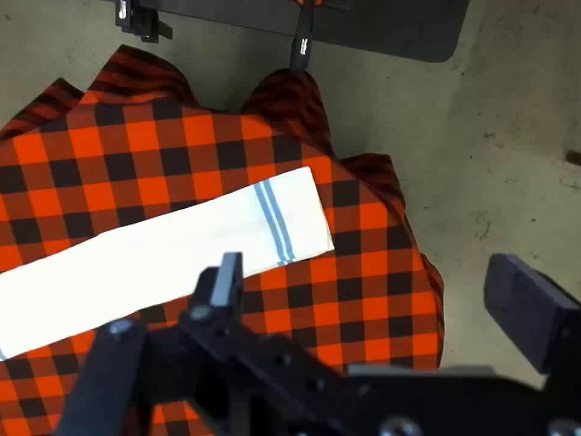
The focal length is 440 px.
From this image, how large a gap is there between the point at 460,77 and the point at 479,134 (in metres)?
0.179

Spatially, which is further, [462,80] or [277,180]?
[462,80]

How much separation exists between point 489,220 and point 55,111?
1.246 m

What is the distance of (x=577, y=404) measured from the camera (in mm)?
79

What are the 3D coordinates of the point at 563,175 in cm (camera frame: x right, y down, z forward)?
(83.5, -12.9, 138.5)

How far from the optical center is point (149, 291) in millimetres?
704

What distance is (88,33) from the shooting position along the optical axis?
51.94 inches

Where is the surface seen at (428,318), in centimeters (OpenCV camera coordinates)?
(23.0, 16.8, 74.9)

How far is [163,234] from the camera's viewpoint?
2.216 feet

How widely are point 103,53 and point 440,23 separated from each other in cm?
110.7

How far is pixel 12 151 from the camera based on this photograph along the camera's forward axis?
63.3 centimetres

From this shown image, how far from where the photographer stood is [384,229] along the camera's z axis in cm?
69.4

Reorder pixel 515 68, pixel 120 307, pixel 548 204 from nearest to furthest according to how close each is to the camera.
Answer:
pixel 120 307 → pixel 515 68 → pixel 548 204

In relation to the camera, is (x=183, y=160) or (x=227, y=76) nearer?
(x=183, y=160)

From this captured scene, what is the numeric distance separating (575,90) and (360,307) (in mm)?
1041

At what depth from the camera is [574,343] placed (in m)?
0.101

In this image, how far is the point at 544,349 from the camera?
0.433 feet

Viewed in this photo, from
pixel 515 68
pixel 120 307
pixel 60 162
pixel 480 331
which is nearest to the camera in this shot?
pixel 60 162

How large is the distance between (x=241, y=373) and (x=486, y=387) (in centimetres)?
5.2

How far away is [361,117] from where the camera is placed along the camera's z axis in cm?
132.1

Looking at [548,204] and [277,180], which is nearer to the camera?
[277,180]

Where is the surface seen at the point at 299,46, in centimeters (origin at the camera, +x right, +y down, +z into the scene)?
(1.1, -21.1, 54.5)

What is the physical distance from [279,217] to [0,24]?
3.927 ft
